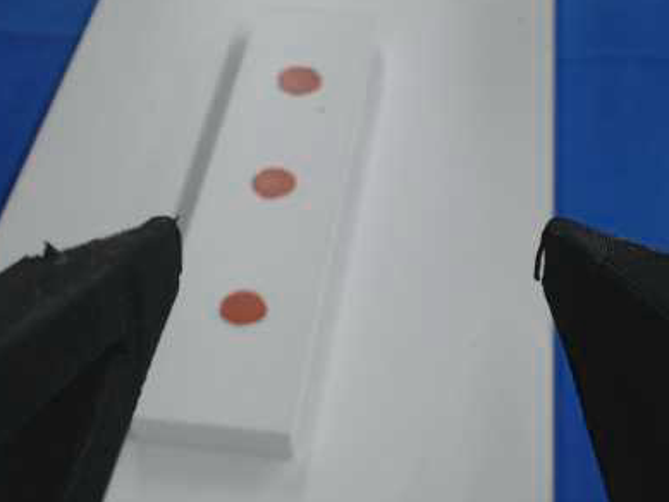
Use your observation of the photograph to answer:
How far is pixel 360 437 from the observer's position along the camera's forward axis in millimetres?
388

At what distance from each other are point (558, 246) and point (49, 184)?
13.85 inches

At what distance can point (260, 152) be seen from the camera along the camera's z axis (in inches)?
17.85

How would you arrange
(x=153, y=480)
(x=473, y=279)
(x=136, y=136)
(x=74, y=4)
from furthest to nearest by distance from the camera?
(x=74, y=4) > (x=136, y=136) > (x=473, y=279) > (x=153, y=480)

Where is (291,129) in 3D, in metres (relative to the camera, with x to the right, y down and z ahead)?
(-0.018, -0.051, 0.461)

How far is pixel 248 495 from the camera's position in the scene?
0.375 m

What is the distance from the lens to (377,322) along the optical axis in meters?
0.420

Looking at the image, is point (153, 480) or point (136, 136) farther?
point (136, 136)

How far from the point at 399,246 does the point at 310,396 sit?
0.084 metres

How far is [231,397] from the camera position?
37.9cm

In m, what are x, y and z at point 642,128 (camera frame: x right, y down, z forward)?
(0.137, -0.055, 0.484)

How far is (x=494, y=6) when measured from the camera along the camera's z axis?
21.21 inches

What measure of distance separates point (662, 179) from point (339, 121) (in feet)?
0.458

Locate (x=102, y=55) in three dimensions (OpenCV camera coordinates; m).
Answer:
(-0.111, -0.094, 0.523)

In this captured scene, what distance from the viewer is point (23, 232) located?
0.453 m

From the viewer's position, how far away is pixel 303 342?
15.47 inches

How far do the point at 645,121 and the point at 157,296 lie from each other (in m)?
0.372

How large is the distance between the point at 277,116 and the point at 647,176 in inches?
6.30

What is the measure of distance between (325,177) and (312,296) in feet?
0.195

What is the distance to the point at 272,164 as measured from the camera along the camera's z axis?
0.449 metres

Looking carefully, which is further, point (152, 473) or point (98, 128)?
point (98, 128)

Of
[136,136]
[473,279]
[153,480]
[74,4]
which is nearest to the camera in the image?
[153,480]
